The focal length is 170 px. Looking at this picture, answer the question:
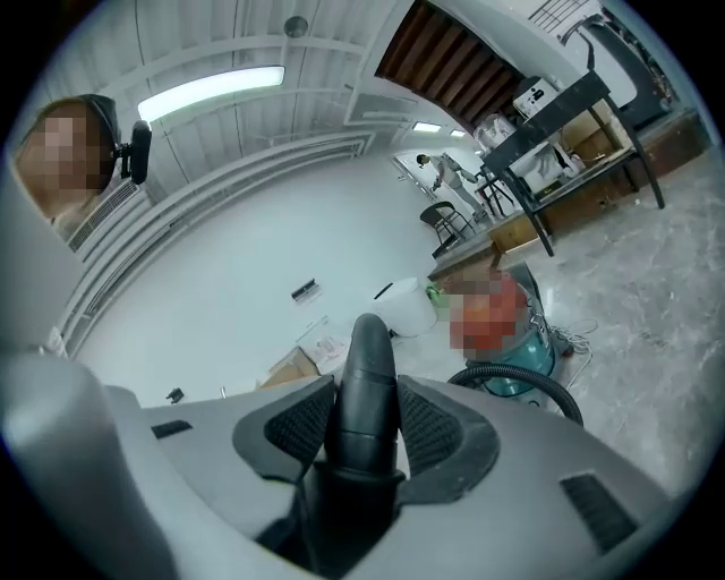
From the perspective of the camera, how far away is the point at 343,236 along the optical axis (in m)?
2.045

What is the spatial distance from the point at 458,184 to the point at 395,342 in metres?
2.845

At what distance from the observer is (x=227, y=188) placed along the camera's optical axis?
152.5cm

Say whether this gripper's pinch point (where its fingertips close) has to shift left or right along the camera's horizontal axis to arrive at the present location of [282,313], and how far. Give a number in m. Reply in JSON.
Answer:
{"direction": "left", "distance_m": 0.815}

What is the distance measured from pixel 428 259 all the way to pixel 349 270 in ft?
4.110

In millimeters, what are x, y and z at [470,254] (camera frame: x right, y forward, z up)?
(1176, 1710, 424)

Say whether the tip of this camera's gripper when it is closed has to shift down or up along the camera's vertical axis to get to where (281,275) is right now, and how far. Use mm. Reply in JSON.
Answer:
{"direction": "up", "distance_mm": 226}

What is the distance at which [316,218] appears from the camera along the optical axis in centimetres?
198.1

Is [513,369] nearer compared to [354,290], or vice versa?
[513,369]

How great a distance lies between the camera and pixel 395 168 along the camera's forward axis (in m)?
2.822

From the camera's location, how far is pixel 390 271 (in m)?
2.153

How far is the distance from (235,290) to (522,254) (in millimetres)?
2797

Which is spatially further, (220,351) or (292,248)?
(292,248)

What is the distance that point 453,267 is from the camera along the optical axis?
76.08 inches

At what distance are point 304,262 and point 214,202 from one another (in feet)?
4.524

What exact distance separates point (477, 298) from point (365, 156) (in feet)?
10.723

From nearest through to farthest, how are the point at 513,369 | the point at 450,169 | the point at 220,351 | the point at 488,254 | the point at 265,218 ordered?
1. the point at 513,369
2. the point at 220,351
3. the point at 488,254
4. the point at 265,218
5. the point at 450,169

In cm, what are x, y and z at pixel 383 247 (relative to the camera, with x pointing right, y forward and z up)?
(24.3, 220.5, 59.0)

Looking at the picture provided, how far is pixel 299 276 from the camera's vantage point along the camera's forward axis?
1749 mm

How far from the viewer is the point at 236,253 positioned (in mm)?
1569

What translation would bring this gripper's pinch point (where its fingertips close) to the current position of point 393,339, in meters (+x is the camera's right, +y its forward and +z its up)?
(0.333, 1.794, -0.483)

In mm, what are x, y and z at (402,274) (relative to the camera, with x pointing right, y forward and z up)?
(494, 2206, 231)

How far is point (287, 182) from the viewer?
1962mm

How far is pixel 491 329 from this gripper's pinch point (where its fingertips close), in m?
0.473

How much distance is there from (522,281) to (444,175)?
9.923ft

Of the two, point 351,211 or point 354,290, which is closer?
point 354,290

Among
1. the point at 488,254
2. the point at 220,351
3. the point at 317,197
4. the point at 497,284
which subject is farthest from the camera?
the point at 317,197
